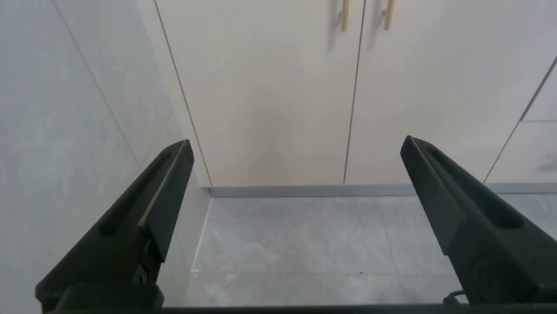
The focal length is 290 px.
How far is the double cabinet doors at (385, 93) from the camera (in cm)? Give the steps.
Physical size ≈ 77.1 cm
Opposite edges: (184, 93), (533, 93)
Apparent size = 533 - 184 = 349 px
Distance = focal length · physical size / apparent size = 290 · 77.1 / 349 = 64.1 cm
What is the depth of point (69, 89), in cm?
37.3
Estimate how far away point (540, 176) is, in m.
0.790
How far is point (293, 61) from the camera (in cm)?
58.3
